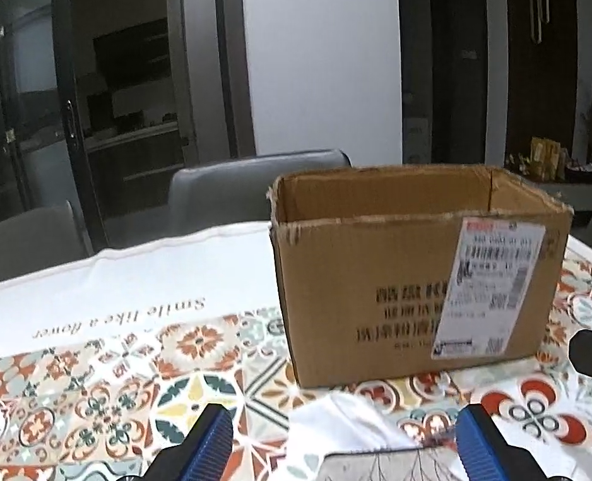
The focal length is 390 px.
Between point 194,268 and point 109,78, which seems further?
point 109,78

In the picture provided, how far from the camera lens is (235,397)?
0.315m

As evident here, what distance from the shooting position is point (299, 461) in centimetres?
24.6

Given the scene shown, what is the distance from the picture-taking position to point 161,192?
328.1 cm

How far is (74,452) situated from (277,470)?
18.7 centimetres

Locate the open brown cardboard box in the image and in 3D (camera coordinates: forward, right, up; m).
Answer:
[412,272], at (0.264, 0.081, -0.021)

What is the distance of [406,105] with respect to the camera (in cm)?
351.0

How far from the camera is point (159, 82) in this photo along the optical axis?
3.230 meters

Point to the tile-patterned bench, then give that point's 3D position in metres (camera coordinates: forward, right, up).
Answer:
(33, 436), at (0.281, -0.266, -0.172)

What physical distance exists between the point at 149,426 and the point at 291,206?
24.7cm

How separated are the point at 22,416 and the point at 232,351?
9.89 inches

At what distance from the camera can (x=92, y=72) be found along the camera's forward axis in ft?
9.875

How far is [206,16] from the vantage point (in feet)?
4.425

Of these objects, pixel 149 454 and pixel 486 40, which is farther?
pixel 486 40

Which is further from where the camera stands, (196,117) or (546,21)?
(546,21)

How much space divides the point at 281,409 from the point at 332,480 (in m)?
0.091

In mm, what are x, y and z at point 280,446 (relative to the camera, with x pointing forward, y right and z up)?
(260, -15, -152)

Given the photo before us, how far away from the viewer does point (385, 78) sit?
4.619ft

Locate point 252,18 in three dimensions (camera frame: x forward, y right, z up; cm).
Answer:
(126.2, -17.9, 82.4)
